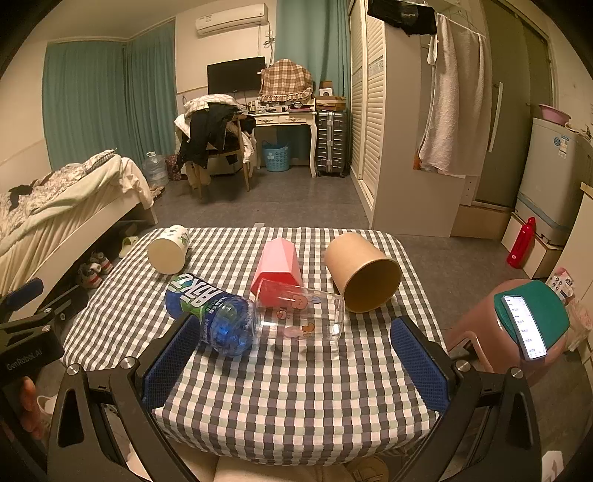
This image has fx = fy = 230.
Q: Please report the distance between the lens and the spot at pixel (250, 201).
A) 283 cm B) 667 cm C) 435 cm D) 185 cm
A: D) 185 cm
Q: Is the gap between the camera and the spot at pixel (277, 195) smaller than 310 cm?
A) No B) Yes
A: B) Yes
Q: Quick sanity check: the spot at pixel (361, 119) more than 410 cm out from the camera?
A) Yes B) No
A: B) No
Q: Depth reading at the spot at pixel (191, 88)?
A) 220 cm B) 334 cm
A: A) 220 cm
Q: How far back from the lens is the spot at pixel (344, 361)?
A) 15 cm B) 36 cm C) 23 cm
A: C) 23 cm
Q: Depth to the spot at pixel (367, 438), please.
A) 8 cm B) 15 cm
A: B) 15 cm
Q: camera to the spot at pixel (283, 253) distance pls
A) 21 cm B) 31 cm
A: B) 31 cm
